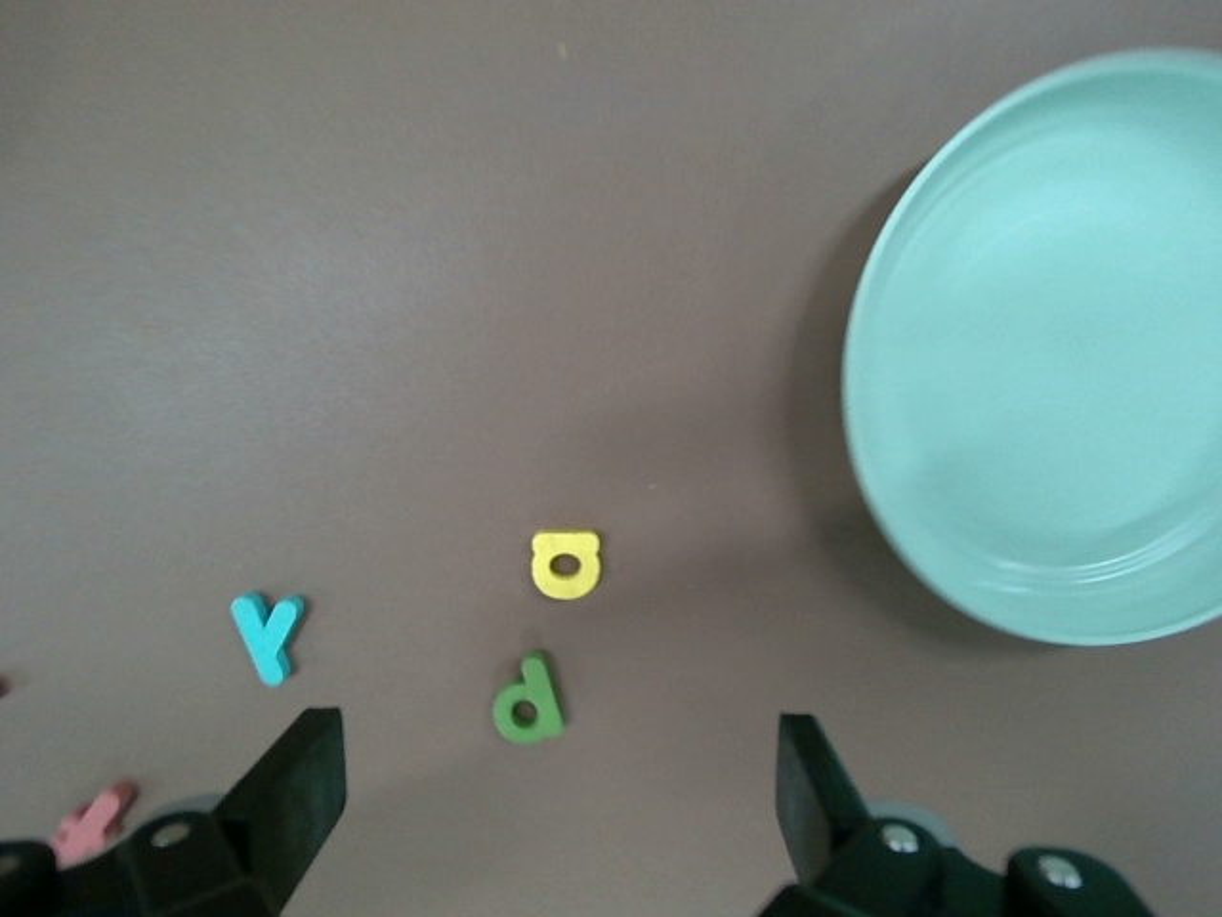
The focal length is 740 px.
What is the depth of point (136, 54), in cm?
24.6
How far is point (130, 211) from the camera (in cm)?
25.3
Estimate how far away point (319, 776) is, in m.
0.138
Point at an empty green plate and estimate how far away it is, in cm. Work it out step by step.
Position in the image: (1051, 344)
Edge pixels: (1032, 83), (1032, 639)
Size in the image = 639 - 83 = 556 px
Actual size: about 18.9 cm
Depth = focal length * actual size / size in the image = 740 * 18.9 / 556 = 25.2 cm
